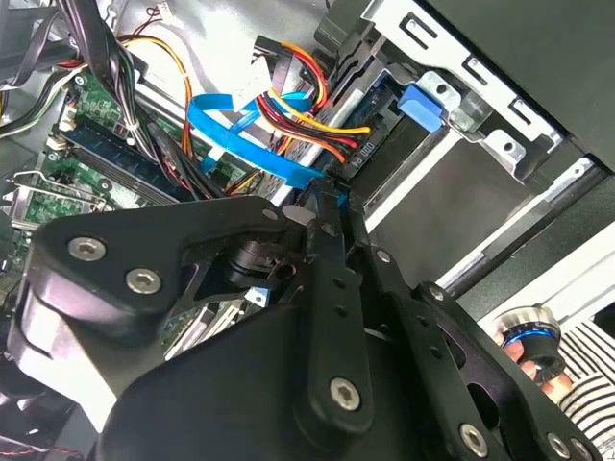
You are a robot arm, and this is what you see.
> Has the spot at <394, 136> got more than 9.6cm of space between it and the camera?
yes
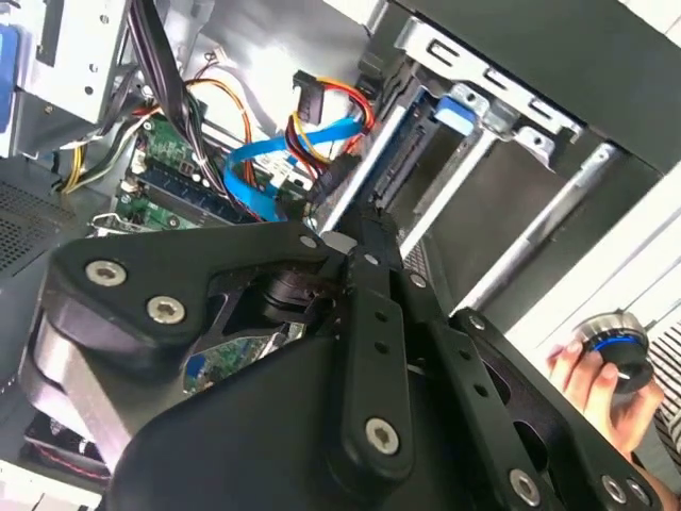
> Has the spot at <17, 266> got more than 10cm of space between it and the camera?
yes
